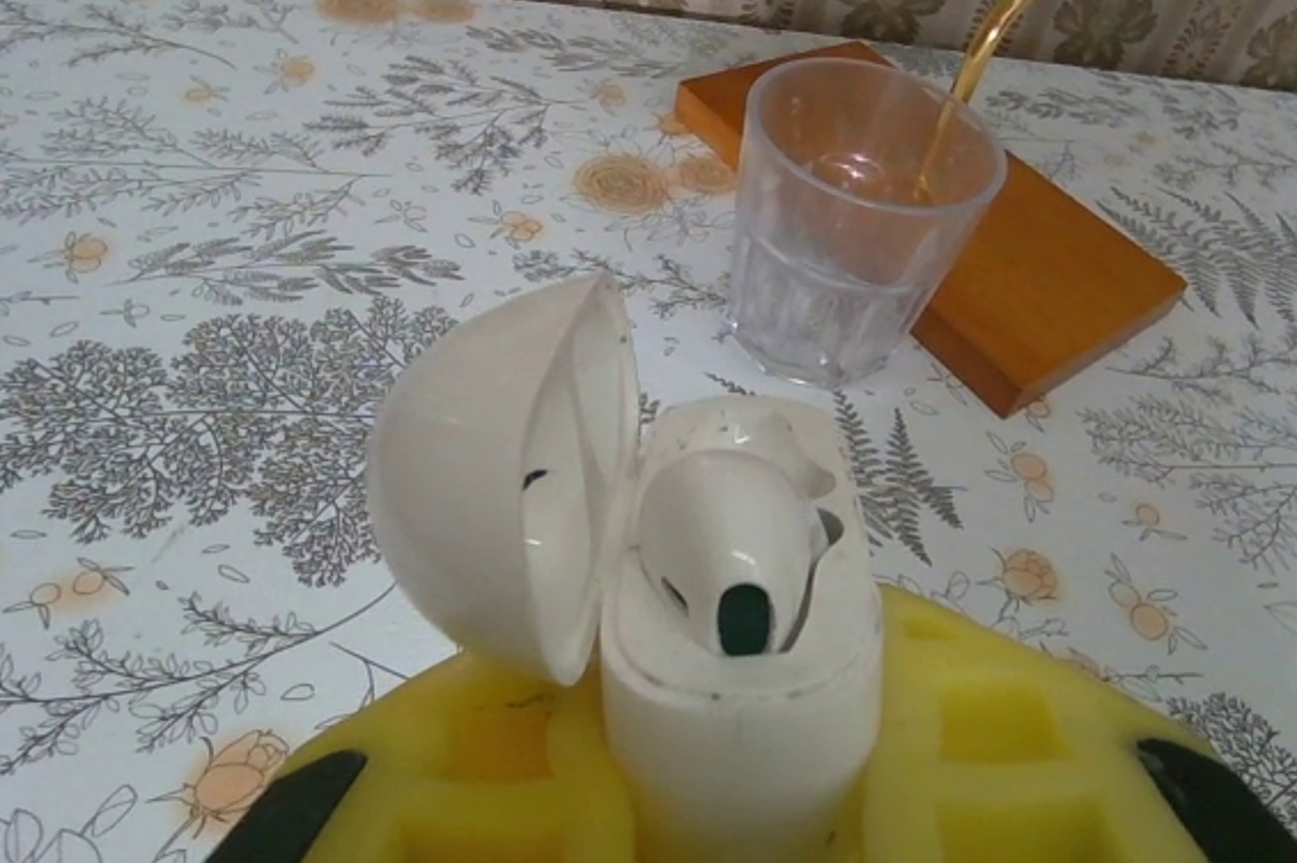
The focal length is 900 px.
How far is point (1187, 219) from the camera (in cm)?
45.1
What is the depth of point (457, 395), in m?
0.062
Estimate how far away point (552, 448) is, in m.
0.063
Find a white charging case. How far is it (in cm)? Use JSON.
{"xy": [735, 694], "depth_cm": 5.5}
